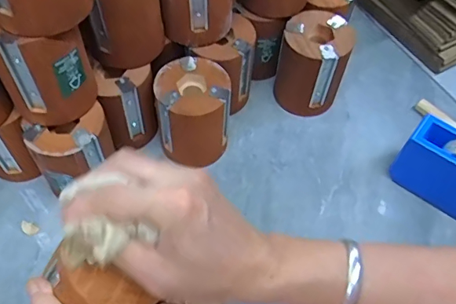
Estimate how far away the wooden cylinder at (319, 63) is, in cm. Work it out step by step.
Opposite edges: (328, 12), (294, 115)
True size ≈ 13.0 cm
Apparent size = √((328 - 294)² + (115 - 12)²) = 108 px
Focal length ≈ 460 px
Distance = focal length · true size / apparent size = 460 · 13.0 / 108 = 55.4 cm
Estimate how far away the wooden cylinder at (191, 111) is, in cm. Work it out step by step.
Opposite edges: (191, 56), (191, 167)
True size ≈ 12.3 cm
Apparent size = 167 - 56 = 111 px
Distance = focal length · true size / apparent size = 460 · 12.3 / 111 = 51.0 cm
